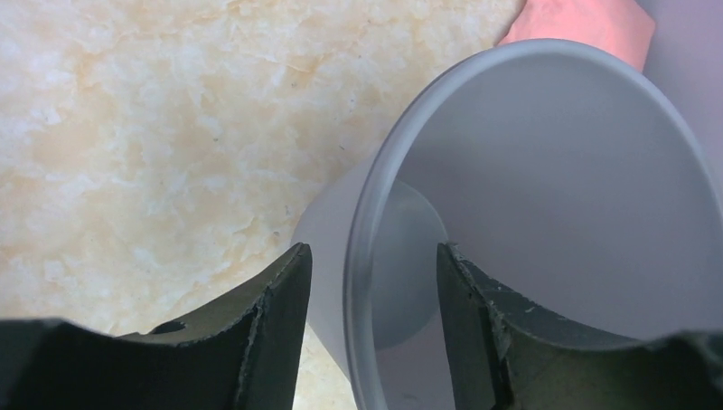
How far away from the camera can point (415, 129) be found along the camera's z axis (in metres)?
0.153

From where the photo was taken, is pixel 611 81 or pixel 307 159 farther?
pixel 307 159

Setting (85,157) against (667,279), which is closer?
(667,279)

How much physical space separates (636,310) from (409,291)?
22.6cm

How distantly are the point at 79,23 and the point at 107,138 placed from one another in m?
0.105

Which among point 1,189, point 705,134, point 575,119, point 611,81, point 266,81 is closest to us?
point 611,81

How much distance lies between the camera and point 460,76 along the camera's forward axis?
16.3cm

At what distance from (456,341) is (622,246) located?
0.227m

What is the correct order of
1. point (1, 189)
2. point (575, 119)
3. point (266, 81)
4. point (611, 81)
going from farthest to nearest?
point (266, 81) > point (1, 189) > point (575, 119) > point (611, 81)

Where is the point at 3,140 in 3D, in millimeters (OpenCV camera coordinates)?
(-293, -53, 326)

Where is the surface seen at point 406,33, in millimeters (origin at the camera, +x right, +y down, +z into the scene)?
(55, -209, 473)

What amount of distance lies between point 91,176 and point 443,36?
416mm

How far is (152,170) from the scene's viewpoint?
1.189 ft

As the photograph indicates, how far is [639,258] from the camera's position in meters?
0.265

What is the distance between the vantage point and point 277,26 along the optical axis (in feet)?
1.365

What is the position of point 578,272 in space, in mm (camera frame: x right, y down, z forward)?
(174, 54, 305)

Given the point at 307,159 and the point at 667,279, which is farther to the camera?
the point at 307,159

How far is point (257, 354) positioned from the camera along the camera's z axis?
3.25 inches

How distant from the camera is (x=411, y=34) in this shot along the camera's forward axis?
47.5cm

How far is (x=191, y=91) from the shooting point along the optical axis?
1.247 feet

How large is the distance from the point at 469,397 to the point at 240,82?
14.81 inches

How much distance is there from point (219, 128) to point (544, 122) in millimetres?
293

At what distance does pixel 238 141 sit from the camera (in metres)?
0.392
